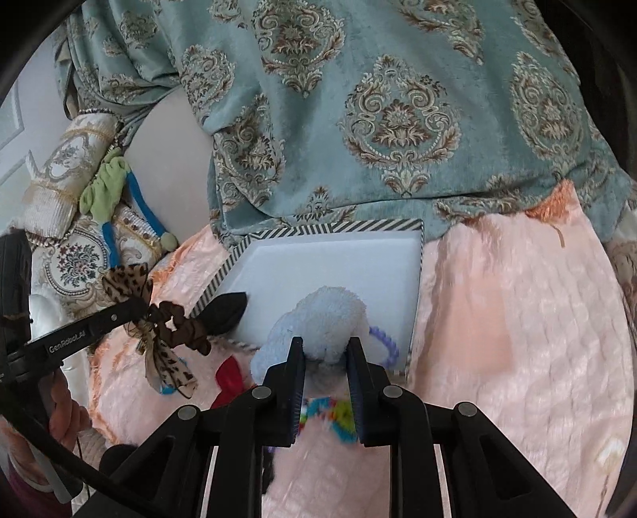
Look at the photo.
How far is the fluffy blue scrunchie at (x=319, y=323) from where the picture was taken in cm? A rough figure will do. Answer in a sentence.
The fluffy blue scrunchie at (x=319, y=323) has a depth from the camera of 12 centimeters.
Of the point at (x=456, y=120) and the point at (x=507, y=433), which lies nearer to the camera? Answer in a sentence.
Between the point at (x=456, y=120) and the point at (x=507, y=433), the lens is nearest to the point at (x=507, y=433).
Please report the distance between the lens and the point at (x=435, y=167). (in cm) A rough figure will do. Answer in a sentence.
The depth of the point at (x=435, y=167) is 34 centimeters.
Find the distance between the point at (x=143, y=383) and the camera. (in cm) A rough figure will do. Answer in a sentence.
The distance between the lens and the point at (x=143, y=383) is 30 centimeters.
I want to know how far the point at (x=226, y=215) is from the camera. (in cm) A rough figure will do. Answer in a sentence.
The point at (x=226, y=215) lies at roughly 52 centimeters from the camera.
